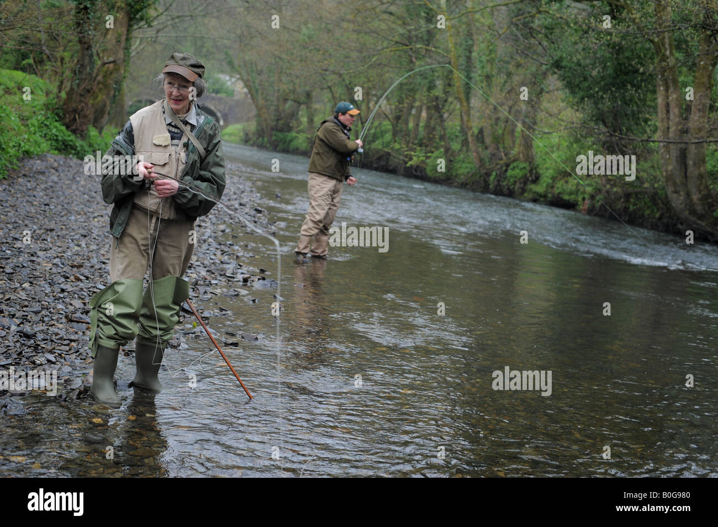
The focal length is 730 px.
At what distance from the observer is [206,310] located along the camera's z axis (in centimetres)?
714

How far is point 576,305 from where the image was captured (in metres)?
9.42

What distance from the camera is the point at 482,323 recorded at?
7.95 meters

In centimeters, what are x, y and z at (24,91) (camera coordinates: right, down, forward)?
(-794, -407, 1742)

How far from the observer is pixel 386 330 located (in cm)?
724

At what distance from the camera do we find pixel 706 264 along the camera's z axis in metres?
14.2

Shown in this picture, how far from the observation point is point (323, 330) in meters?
7.00

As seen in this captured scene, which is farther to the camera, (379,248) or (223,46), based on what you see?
(223,46)

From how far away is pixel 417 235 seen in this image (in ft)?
48.9

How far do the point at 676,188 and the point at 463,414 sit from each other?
46.8 feet

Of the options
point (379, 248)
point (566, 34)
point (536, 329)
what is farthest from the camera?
point (566, 34)

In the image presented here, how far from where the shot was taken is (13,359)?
5105 millimetres

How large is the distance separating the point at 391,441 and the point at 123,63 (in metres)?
19.1

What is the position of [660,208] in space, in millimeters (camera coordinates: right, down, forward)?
(7754, -1414, 18906)

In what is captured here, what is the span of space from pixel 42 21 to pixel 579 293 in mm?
10042

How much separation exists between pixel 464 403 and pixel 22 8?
10685mm

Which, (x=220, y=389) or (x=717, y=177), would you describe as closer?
(x=220, y=389)

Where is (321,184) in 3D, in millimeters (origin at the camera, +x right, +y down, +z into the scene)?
(-555, -1155, 10781)

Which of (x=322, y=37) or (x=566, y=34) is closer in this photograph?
(x=566, y=34)

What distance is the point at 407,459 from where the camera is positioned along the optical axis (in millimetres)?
4250

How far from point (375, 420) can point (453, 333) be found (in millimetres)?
2707

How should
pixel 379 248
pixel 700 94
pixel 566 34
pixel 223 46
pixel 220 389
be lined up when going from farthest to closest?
pixel 223 46 → pixel 566 34 → pixel 700 94 → pixel 379 248 → pixel 220 389

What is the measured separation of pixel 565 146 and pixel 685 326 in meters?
15.4
